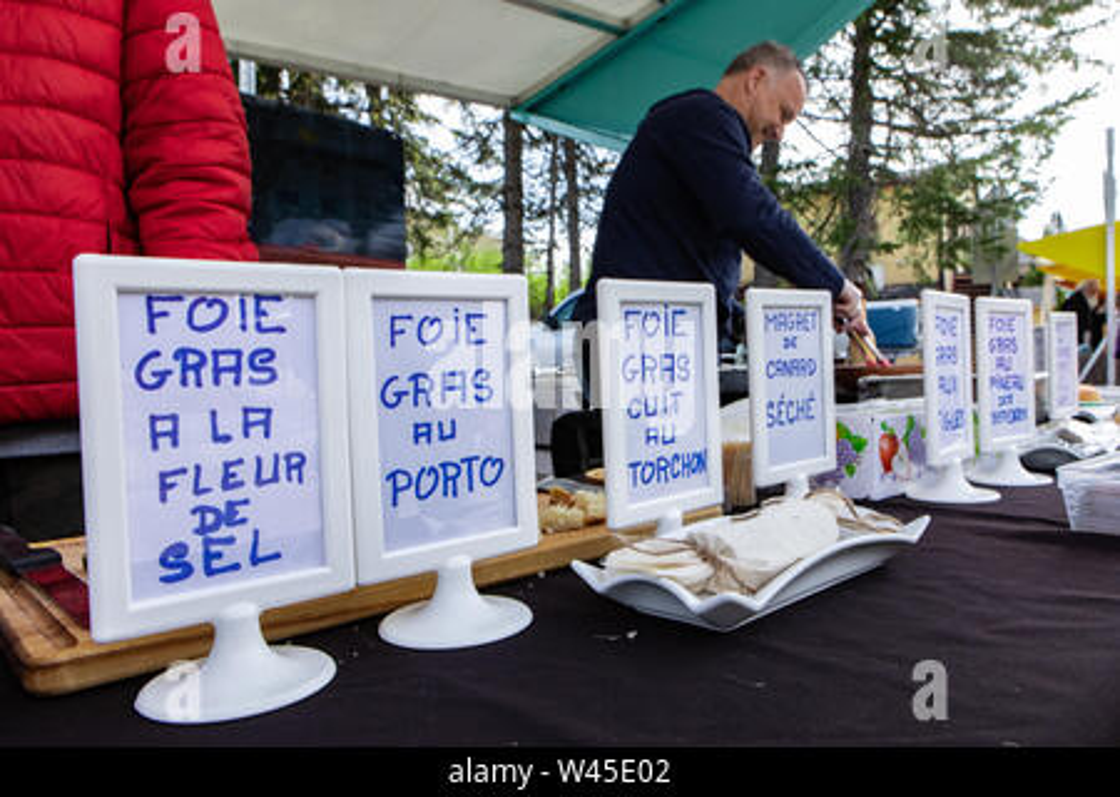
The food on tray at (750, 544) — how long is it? It comes to about 0.257 metres.
